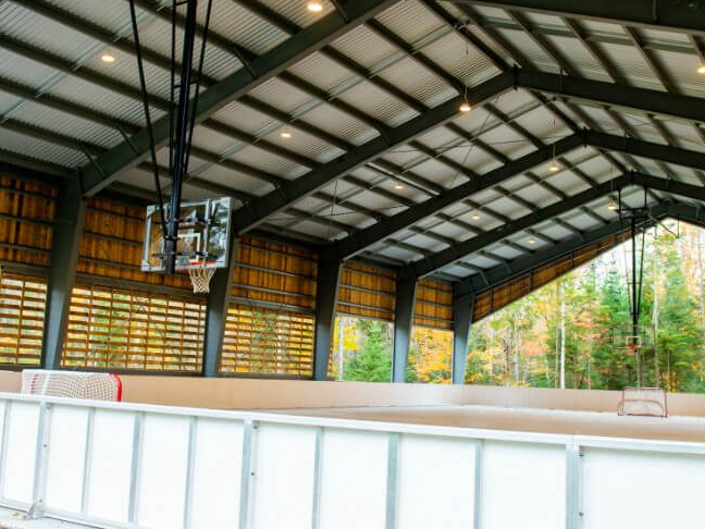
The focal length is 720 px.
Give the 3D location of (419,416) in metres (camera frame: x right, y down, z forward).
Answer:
(2.20, 4.95, 23.57)

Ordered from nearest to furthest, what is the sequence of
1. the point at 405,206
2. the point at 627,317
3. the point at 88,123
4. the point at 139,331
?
the point at 88,123 → the point at 139,331 → the point at 405,206 → the point at 627,317

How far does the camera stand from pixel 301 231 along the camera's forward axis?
3180 cm

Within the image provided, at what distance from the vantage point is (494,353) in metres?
48.4

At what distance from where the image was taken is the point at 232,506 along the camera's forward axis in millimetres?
6629

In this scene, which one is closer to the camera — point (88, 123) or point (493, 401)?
point (88, 123)

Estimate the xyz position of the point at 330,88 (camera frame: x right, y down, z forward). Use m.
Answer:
(-0.65, -5.26, 21.64)

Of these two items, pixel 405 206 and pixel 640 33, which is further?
pixel 405 206

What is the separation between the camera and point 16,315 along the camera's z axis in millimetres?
22113

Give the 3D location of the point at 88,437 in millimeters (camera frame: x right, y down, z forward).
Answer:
(-2806, 1840, 7906)

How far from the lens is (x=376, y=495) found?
586cm

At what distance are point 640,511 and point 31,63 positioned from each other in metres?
17.8

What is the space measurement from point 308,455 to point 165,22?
44.7 ft

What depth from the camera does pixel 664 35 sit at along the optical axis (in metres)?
15.8

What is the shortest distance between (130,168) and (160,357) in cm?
759

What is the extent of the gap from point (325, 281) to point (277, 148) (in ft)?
31.9

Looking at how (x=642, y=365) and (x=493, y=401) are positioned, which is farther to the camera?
(x=642, y=365)

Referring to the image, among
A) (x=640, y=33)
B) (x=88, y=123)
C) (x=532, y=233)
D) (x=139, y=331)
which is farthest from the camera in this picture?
(x=532, y=233)

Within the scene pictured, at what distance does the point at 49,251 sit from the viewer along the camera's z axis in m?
23.1

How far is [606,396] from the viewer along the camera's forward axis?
30.8 m

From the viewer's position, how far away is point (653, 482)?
4822mm

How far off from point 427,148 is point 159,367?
12.4 metres

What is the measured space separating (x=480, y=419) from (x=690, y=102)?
36.8ft
